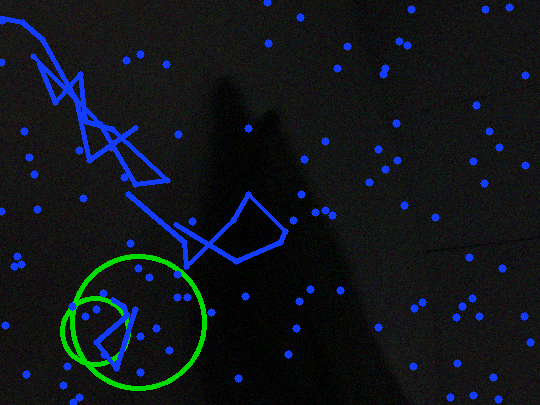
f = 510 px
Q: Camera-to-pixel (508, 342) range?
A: 1.004m
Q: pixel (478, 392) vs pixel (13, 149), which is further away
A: Pixel (478, 392)
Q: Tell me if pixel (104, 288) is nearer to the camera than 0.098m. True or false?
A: False
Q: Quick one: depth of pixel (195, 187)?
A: 0.237m
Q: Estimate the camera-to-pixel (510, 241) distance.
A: 1.143m
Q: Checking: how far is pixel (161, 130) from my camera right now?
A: 0.219m
